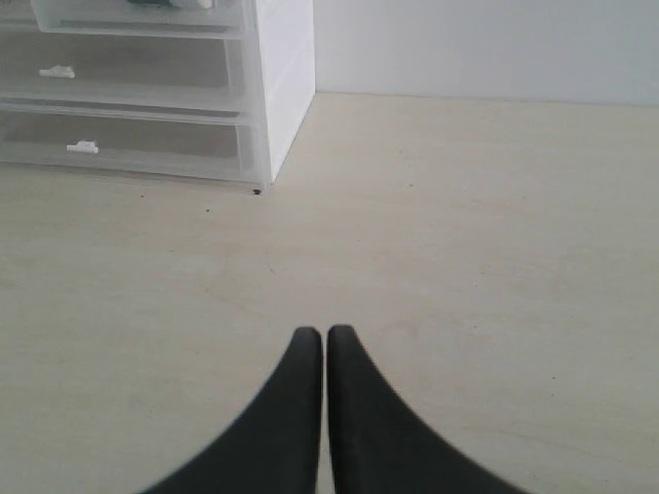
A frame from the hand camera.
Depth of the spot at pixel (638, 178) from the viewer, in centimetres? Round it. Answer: The spot at pixel (638, 178) sits about 49 centimetres away.
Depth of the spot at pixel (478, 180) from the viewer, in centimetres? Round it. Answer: The spot at pixel (478, 180) sits about 50 centimetres away.
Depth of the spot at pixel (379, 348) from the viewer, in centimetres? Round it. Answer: The spot at pixel (379, 348) sits about 33 centimetres away.
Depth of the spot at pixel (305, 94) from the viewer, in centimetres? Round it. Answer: The spot at pixel (305, 94) sits about 61 centimetres away.
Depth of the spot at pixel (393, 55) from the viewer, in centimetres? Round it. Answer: The spot at pixel (393, 55) sits about 63 centimetres away.
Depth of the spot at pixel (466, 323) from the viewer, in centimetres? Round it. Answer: The spot at pixel (466, 323) sits about 35 centimetres away.
